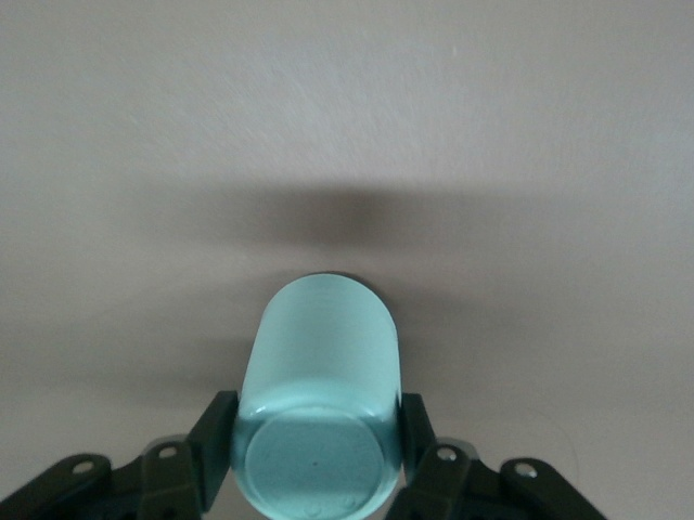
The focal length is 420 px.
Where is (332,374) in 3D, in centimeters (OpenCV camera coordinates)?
(-0.5, 3.6, 13.2)

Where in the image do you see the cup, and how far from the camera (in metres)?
(321, 412), 0.125 metres

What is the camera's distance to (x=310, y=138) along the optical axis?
20.2 centimetres

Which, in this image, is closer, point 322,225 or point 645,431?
point 322,225

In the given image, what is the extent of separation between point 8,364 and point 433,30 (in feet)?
0.916

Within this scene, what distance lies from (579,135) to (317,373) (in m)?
0.170

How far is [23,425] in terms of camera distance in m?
0.235

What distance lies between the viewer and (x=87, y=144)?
0.202 m

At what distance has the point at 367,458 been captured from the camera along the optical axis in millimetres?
129

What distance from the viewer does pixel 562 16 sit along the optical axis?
0.191 metres

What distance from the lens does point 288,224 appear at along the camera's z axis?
21.1 cm

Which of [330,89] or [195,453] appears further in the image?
[330,89]

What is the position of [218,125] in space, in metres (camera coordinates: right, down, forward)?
(-0.063, -0.065, 0.200)

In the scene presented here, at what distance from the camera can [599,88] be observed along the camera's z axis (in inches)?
7.77

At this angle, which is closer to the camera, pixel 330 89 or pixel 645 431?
pixel 330 89

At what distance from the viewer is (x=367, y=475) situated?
13.1cm

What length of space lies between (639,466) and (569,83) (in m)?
0.220

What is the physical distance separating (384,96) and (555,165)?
9.1 centimetres
